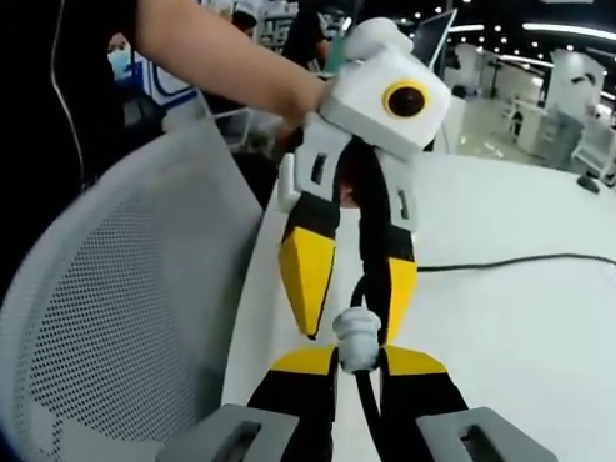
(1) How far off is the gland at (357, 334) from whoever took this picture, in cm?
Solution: ~11.0 centimeters
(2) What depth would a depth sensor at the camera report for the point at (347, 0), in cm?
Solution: ~111.2 centimeters
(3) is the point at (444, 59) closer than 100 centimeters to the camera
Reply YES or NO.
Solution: YES
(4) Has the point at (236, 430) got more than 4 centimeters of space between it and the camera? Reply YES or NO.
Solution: YES
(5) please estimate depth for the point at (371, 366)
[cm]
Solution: ~10.2 centimeters
